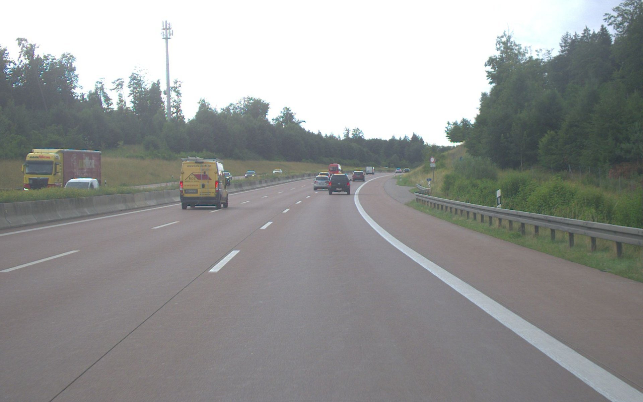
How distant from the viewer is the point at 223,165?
187 feet

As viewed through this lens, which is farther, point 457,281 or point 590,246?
point 590,246

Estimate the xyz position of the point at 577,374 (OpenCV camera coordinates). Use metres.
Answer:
(2.06, 1.41, 9.17)

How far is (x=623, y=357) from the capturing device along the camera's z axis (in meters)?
10.0

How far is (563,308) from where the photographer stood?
45.8 ft

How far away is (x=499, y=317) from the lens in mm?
13055

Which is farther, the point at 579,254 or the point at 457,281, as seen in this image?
the point at 579,254

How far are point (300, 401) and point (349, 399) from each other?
1.11 ft

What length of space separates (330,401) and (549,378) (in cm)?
195

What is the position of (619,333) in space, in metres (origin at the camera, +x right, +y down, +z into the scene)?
(3.06, 1.38, 11.70)

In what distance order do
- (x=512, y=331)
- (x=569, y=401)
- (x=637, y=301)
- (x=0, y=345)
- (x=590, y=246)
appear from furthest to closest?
1. (x=590, y=246)
2. (x=637, y=301)
3. (x=512, y=331)
4. (x=0, y=345)
5. (x=569, y=401)

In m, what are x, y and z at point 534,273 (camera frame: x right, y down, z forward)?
(3.60, 1.28, 19.19)

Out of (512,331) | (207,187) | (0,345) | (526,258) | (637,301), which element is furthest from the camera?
(207,187)

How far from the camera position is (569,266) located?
20964 mm

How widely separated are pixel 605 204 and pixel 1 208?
65.1ft

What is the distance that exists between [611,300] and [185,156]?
43379mm

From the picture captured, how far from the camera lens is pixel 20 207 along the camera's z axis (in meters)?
37.6

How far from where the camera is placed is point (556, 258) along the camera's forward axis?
23144 mm

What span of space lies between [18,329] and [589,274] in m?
10.6

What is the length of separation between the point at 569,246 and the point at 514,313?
12.4m

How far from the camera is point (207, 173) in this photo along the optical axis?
187ft

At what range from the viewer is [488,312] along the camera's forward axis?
13598mm

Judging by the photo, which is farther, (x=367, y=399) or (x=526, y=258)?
(x=526, y=258)
